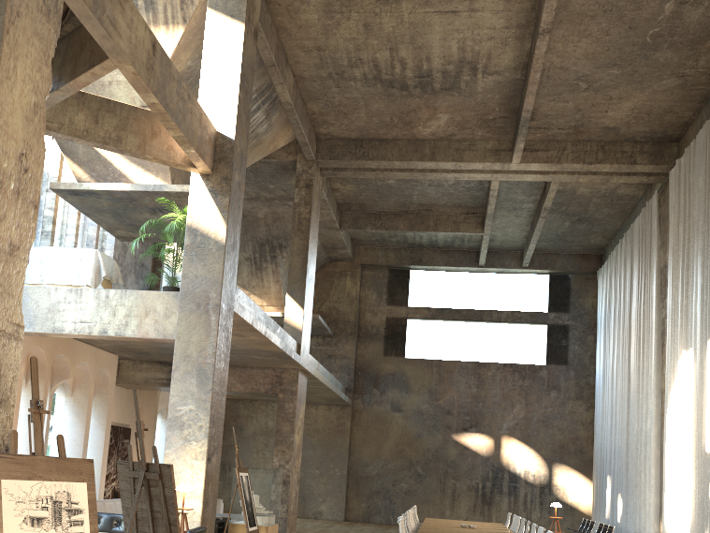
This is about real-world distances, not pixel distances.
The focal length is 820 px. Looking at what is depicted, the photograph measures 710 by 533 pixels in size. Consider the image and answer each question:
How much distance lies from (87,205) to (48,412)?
37.4 feet

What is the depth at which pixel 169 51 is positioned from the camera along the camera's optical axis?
552 inches

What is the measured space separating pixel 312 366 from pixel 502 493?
9.44m

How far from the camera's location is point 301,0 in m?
14.4

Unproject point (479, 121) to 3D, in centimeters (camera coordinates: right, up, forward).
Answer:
(270, 312, 1853)

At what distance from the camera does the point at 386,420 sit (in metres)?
27.4

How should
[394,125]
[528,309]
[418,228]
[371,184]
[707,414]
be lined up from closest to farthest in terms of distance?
[707,414] → [394,125] → [371,184] → [418,228] → [528,309]

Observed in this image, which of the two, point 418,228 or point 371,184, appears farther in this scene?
point 418,228

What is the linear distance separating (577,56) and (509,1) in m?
2.23

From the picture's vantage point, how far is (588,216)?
2421 centimetres

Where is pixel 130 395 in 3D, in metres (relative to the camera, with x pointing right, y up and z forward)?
(-5.61, -3.21, 20.16)

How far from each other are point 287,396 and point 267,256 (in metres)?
7.39

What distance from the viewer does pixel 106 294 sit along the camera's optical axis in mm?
12175

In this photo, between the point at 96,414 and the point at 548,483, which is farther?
the point at 548,483

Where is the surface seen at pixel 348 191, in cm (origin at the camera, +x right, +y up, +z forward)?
(-19, 206, 2339)

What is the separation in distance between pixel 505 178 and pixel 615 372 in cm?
677

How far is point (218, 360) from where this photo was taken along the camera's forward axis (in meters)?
11.5

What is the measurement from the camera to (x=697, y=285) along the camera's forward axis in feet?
52.5

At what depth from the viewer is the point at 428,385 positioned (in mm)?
27583

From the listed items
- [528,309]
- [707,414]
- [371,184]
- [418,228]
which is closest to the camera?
[707,414]

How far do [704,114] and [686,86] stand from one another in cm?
98

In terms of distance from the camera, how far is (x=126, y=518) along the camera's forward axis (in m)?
6.44

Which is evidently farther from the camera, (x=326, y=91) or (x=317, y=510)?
(x=317, y=510)
